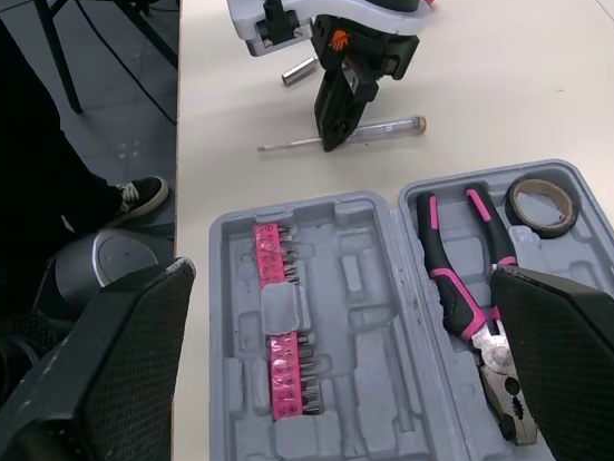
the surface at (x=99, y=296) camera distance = 7.1 cm
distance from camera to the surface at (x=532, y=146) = 31.3 cm
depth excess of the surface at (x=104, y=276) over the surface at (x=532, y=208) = 8.3 cm
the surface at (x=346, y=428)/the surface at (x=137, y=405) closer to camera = the surface at (x=137, y=405)
